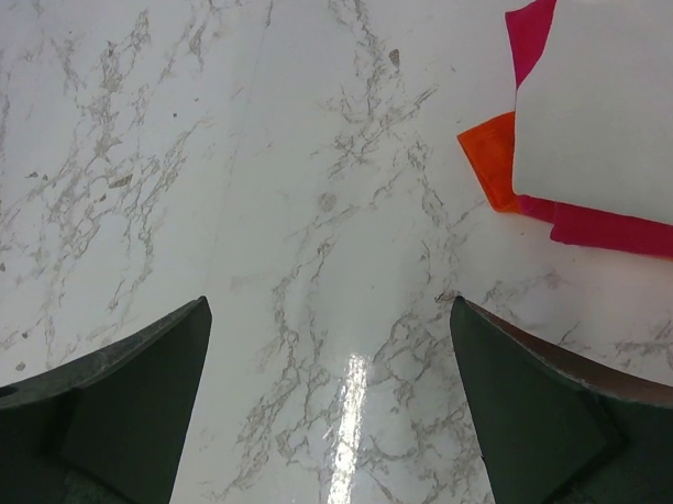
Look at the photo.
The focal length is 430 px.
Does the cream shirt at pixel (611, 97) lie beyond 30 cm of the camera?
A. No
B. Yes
A

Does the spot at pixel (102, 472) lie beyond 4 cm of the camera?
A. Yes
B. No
A

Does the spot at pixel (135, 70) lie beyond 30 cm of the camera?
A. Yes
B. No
A

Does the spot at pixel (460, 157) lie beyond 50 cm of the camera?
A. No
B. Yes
A

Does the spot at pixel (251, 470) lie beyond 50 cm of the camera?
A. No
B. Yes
A

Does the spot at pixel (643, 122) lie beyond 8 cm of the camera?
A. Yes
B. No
A

